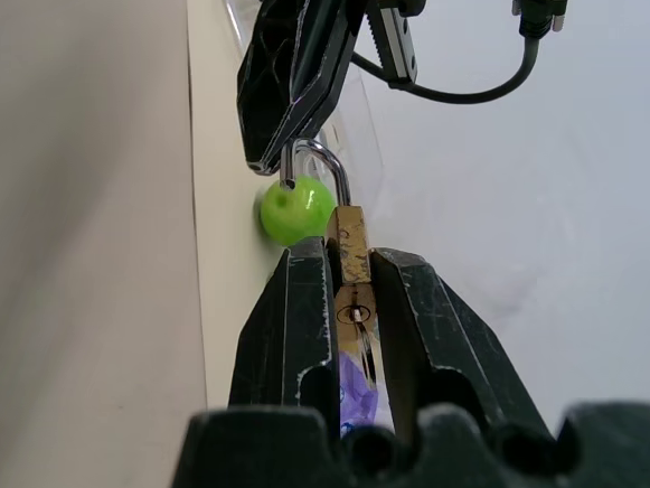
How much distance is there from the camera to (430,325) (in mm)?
67

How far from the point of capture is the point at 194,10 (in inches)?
15.63

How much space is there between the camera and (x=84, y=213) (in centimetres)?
23.9

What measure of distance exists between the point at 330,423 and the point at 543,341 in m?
0.59

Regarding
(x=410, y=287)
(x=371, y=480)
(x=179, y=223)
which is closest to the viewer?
(x=371, y=480)

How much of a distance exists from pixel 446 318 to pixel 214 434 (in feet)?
0.12

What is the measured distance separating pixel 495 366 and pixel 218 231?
12.56 inches

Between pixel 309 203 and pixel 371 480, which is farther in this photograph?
pixel 309 203

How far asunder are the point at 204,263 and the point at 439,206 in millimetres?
401

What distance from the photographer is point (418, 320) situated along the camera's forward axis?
0.07 metres

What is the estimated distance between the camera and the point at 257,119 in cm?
12.4

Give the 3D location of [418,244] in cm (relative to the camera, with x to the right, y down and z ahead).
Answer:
(13.4, 0.0, 63.7)

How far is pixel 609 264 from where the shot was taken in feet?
1.87

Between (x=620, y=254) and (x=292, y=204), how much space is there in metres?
0.44

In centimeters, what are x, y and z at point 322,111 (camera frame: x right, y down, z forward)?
(-0.1, -3.9, 13.1)

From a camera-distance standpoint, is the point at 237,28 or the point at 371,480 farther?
the point at 237,28

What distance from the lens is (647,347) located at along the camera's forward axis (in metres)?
0.55

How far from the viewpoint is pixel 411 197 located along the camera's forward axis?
0.65 metres

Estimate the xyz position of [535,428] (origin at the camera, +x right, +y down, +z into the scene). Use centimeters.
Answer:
(2.8, 2.4, 6.0)

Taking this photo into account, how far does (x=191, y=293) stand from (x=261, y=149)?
21.1 centimetres

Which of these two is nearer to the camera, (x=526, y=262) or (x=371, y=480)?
(x=371, y=480)

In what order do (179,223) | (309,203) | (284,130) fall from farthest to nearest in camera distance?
(309,203) → (179,223) → (284,130)

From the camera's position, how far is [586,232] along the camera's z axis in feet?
1.90
